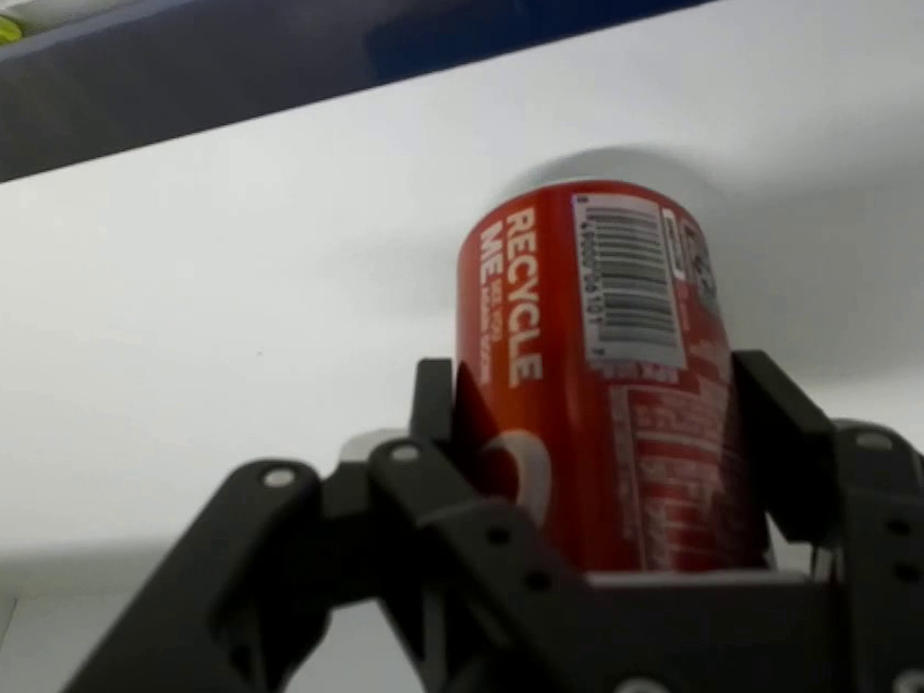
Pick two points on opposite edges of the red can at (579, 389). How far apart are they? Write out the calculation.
True size ≈ 5.2 cm
Opposite edges: (458, 414), (730, 360)
Apparent size = sqrt((730 - 458)^2 + (414 - 360)^2) = 277 px
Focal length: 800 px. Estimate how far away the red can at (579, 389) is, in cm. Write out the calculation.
Distance = focal length * true size / apparent size = 800 * 5.2 / 277 = 15.0 cm
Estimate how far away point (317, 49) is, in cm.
21.5
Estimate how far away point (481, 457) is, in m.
0.143
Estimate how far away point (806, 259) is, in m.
0.203
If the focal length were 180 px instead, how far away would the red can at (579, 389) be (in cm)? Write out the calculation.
Distance = focal length * true size / apparent size = 180 * 5.2 / 277 = 3.4 cm
